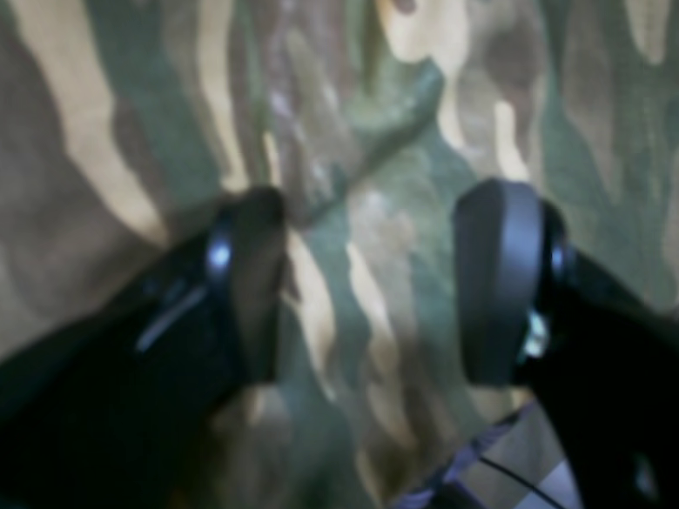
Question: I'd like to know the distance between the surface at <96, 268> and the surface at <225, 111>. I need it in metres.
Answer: 0.04 m

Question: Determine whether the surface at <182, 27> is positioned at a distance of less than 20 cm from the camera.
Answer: yes

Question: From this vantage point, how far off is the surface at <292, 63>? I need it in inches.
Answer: 4 in

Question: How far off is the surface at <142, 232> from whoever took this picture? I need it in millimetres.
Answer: 105 mm

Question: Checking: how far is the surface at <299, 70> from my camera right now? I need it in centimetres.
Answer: 11 cm

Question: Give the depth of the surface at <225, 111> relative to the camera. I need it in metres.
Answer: 0.11 m

